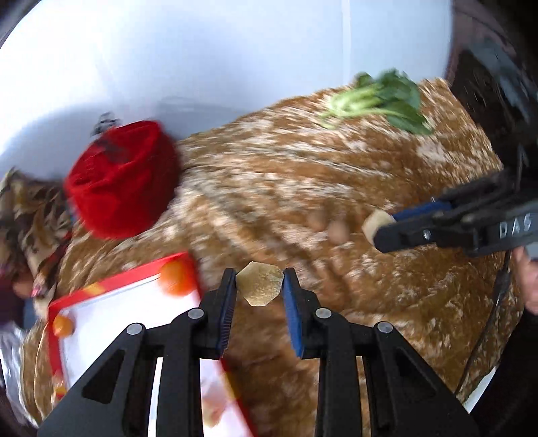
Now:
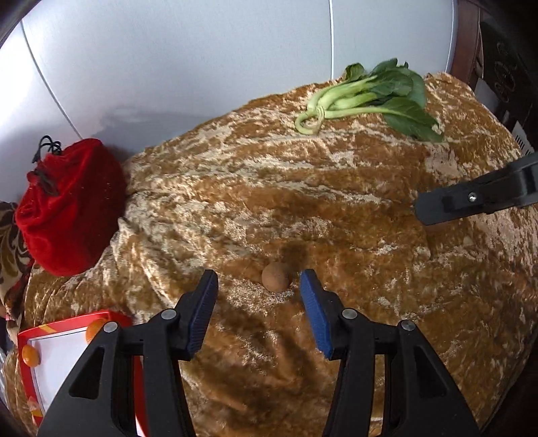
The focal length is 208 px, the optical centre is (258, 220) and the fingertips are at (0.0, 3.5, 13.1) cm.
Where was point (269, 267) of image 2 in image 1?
[312, 215]
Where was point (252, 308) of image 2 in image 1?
[303, 244]
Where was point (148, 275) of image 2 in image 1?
[216, 224]
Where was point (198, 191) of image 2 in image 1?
[253, 165]
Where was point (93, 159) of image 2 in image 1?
[157, 137]
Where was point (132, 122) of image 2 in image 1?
[182, 111]
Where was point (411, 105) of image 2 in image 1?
[407, 108]
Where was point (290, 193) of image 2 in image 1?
[323, 166]
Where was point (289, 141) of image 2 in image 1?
[316, 132]
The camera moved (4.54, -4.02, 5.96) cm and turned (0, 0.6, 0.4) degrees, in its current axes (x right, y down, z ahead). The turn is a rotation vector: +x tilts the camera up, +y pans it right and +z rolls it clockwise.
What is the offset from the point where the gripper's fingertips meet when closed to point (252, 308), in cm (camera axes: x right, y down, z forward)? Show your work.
Same point in image 1: (303, 244)
Lens distortion: too large to triangulate
Depth by eye ~ 14.0 cm
Right of the camera ~ -0.5 cm
Down from the camera ~ 6.3 cm
From the fingertips = (right, down, depth) - fingertips = (-0.5, 6.3, 14.0) - (0.0, 3.5, 13.1) = (-0.5, 2.8, 0.9) cm
Between the fingers? no
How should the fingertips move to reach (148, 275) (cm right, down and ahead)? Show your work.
Same point in image 1: (216, 224)
Lens distortion: too large to triangulate
Depth by eye ~ 14.8 cm
Right of the camera ~ -8.9 cm
Down from the camera ~ 4.4 cm
From the fingertips = (right, down, depth) - fingertips = (-8.9, 4.4, 14.8) - (0.0, 3.5, 13.1) = (-8.9, 0.9, 1.7) cm
Between the fingers? no
